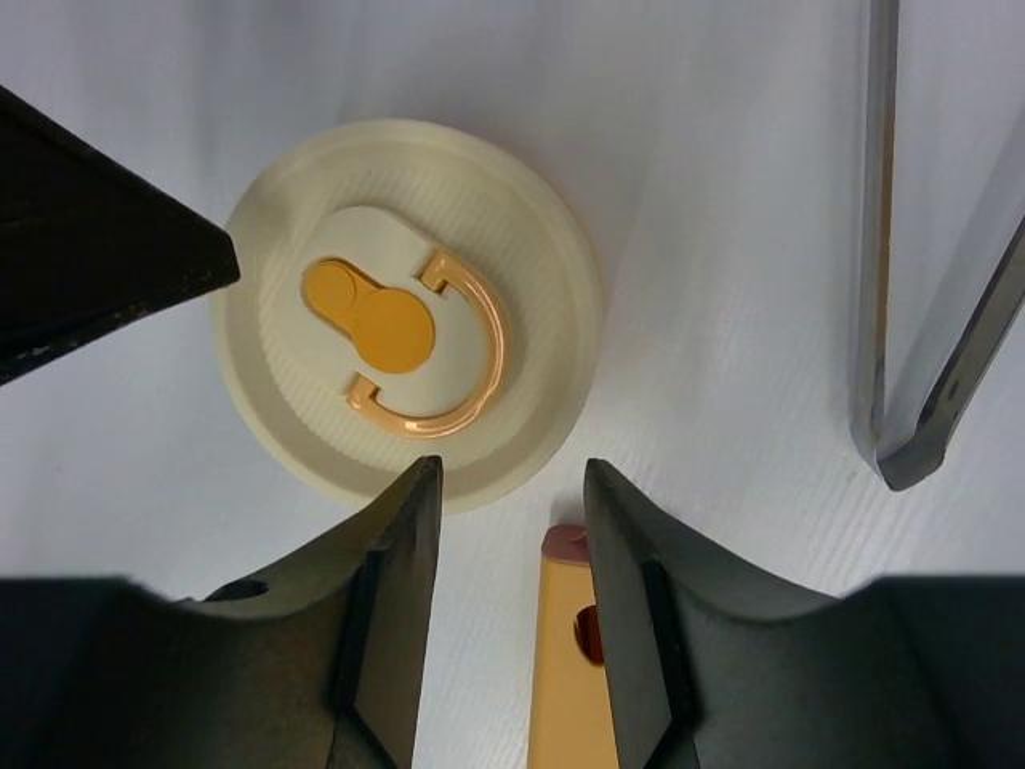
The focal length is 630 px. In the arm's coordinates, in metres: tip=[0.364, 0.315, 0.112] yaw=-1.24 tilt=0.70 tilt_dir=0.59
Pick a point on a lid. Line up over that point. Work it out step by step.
Lid: at (401, 345)
Spot straight below the gripper: (538, 435)
Gap right in the picture ≈ -0.039 m
Gap up in the picture ≈ 0.026 m
Picture right, in the arm's axes = (cos(yaw), sin(yaw)) = (cos(-1.24), sin(-1.24)) = (0.325, -0.946)
Picture up, in the arm's axes = (-sin(yaw), cos(yaw)) = (0.946, 0.325)
Move = gap right × picture right + gap up × picture up = -0.039 × (0.325, -0.946) + 0.026 × (0.946, 0.325) = (0.012, 0.045) m
Goal = tip + move = (0.364, 0.315) + (0.012, 0.045) = (0.376, 0.360) m
Length of the move = √(0.012² + 0.045²) = 0.047 m
Lined up before moving (within 0.02 m)? 0.047 ≥ 0.02, so no
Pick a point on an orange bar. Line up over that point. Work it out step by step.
Orange bar: at (564, 689)
Spot straight below the gripper: (538, 435)
Gap right in the picture ≈ 0.001 m
Gap up in the picture ≈ -0.117 m
Picture right, in the arm's axes = (cos(yaw), sin(yaw)) = (cos(-1.24), sin(-1.24)) = (0.325, -0.946)
Picture up, in the arm's axes = (-sin(yaw), cos(yaw)) = (0.946, 0.325)
Move = gap right × picture right + gap up × picture up = 0.001 × (0.325, -0.946) + (-0.117) × (0.946, 0.325) = (-0.110, -0.039) m
Goal = tip + move = (0.364, 0.315) + (-0.110, -0.039) = (0.254, 0.276) m
Length of the move = √((-0.110)² + (-0.039)²) = 0.117 m
Lined up before moving (within 0.02 m)? 0.117 ≥ 0.02, so no
